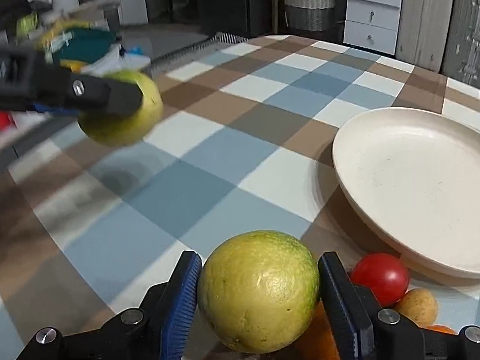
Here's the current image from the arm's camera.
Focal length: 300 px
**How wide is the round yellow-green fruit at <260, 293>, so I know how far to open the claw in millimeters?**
43 millimeters

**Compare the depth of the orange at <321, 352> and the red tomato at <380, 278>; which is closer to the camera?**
the orange

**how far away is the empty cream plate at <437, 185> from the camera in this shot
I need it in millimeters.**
227 millimeters

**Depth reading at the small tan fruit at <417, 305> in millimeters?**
130 millimeters

